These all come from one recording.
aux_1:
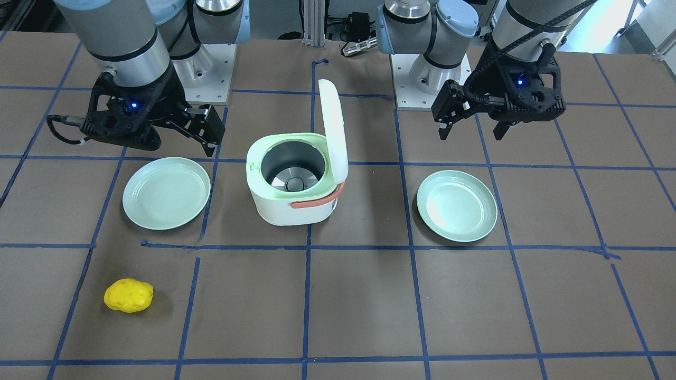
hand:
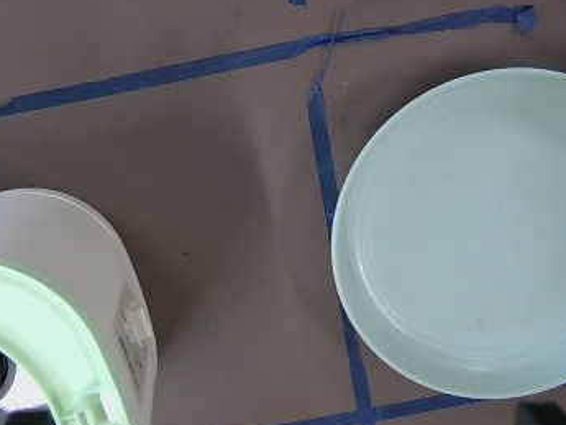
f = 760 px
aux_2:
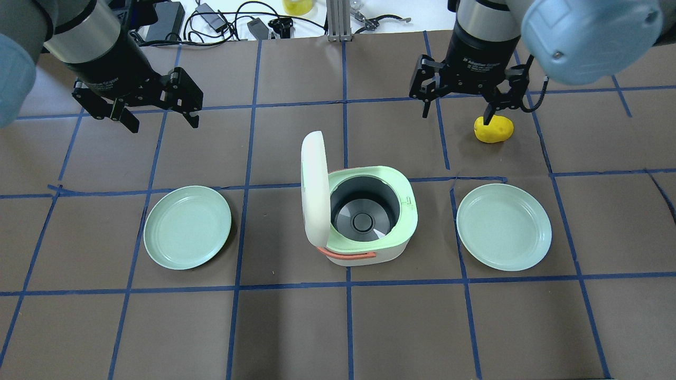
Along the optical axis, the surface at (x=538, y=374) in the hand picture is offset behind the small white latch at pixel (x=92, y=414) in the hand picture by 0.183 meters.
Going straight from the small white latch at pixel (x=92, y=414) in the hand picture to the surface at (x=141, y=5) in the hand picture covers 0.228 meters.
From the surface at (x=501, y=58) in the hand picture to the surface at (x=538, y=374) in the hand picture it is 0.194 meters.
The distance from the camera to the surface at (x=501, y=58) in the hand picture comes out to 0.444 meters.
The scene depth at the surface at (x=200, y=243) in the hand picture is 0.462 meters.
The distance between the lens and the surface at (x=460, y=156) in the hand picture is 0.450 meters.
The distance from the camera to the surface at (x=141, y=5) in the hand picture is 0.418 meters.
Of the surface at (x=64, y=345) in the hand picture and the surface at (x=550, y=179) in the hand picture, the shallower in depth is the surface at (x=64, y=345) in the hand picture.
